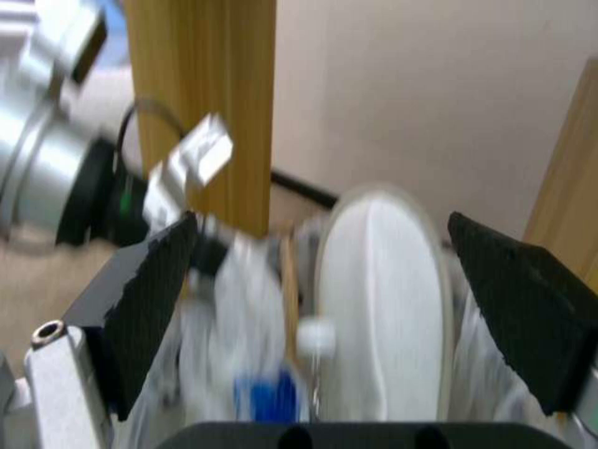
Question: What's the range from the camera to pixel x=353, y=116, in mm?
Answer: Somewhere near 1031 millimeters.

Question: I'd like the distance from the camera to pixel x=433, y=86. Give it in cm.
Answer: It's 87.2 centimeters away.

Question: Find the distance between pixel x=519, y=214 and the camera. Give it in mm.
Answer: 834 millimeters from the camera.

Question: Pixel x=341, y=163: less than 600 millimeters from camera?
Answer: No.

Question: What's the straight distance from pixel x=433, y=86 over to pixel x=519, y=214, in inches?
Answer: Just about 14.2 inches.

